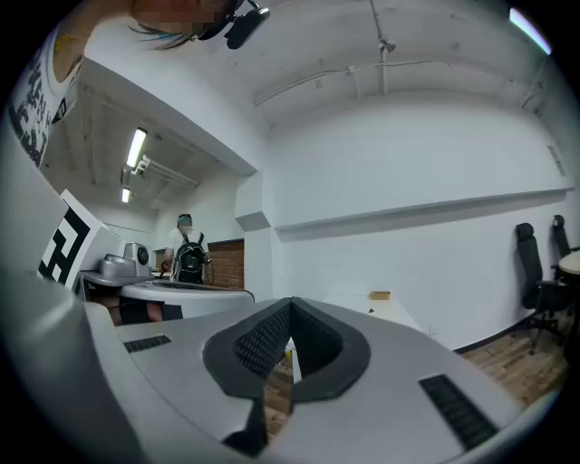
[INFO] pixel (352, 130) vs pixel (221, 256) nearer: Pixel (352, 130).
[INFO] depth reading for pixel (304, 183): 1.42 metres.
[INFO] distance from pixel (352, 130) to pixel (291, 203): 1.10 metres.
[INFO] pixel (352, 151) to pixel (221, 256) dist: 2.38 metres.
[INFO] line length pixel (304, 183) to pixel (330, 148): 0.50 metres.
